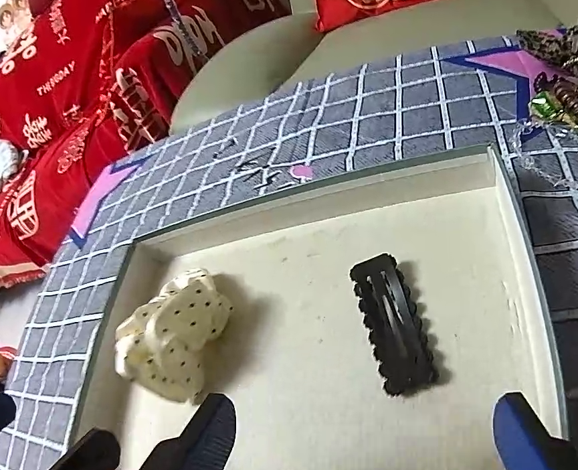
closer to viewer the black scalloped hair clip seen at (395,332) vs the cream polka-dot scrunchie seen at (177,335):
black scalloped hair clip
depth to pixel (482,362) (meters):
0.177
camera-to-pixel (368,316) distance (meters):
0.213
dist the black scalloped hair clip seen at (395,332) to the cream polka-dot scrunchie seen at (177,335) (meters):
0.126
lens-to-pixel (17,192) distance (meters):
1.386
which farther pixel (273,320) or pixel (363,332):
pixel (273,320)
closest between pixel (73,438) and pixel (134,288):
pixel (73,438)
